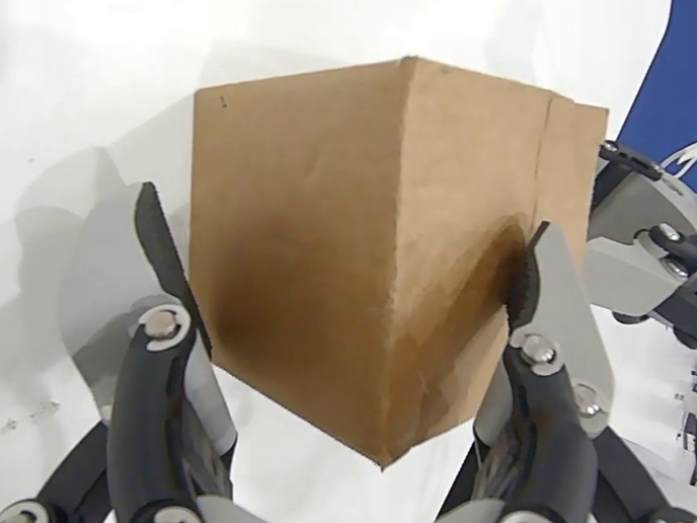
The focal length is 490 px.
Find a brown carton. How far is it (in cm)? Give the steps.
Pixel: (366, 249)
Endpoints: (343, 443), (410, 57)
Size in the image = √((410 - 343)² + (443 - 57)²) = 392 px
Physical size ≈ 8.2 cm
Distance = focal length · physical size / size in the image = 490 · 8.2 / 392 = 10.2 cm
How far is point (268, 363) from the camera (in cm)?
12.2
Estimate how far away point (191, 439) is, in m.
0.080
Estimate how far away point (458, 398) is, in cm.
11.7
